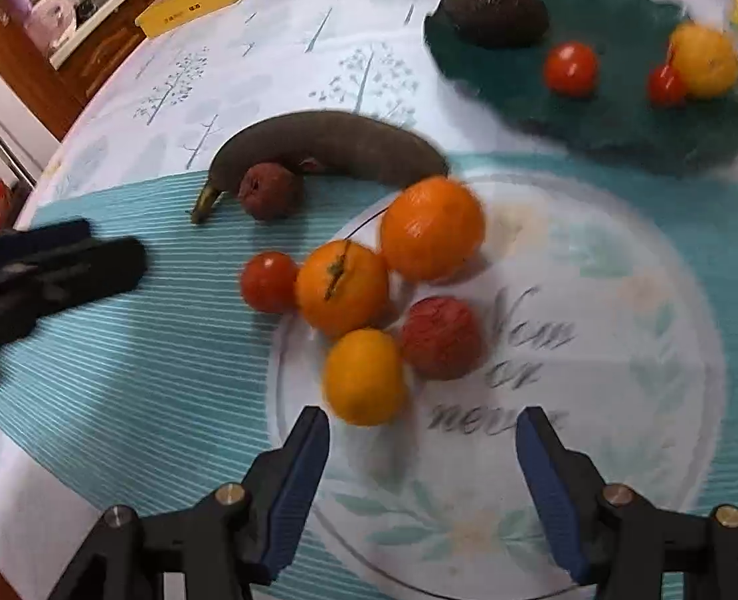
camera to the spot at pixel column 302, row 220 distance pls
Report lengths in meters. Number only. 0.212
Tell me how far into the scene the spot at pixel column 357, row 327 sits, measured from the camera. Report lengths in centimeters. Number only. 15.8
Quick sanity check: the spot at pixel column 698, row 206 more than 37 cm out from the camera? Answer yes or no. no
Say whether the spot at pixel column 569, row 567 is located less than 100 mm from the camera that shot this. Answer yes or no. yes
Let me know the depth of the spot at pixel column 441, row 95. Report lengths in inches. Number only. 9.0
